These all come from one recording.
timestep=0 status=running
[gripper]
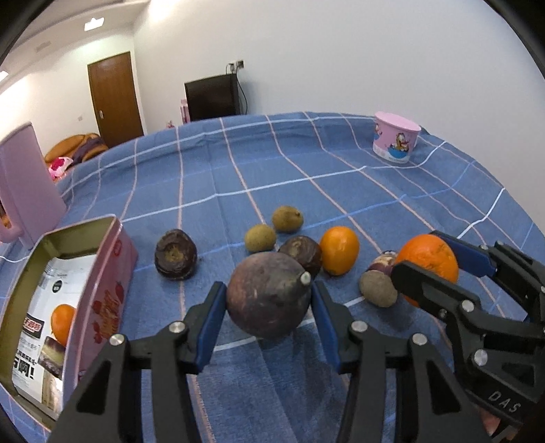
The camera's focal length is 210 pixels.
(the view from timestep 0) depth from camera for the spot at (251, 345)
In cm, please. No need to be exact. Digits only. 12
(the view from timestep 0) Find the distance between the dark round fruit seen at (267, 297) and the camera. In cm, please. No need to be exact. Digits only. 9
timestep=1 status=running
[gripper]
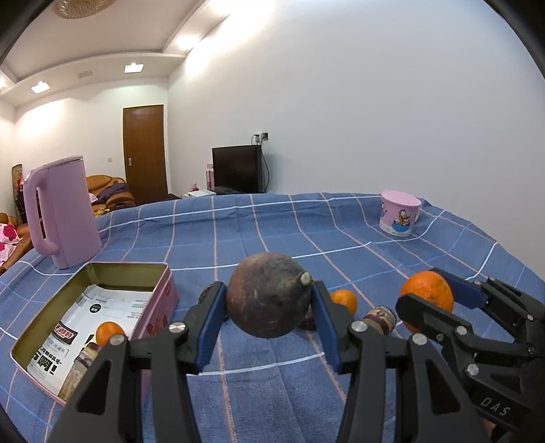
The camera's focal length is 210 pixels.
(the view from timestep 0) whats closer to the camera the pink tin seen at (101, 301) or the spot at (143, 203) pink tin seen at (101, 301)
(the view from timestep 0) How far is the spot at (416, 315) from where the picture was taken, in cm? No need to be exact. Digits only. 13
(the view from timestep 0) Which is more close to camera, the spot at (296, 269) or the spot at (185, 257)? spot at (296, 269)
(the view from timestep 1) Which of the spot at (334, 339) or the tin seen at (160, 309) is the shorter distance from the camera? spot at (334, 339)
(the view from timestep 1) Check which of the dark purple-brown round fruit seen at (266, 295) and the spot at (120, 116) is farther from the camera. spot at (120, 116)
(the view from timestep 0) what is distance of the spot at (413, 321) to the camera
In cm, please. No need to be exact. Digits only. 12
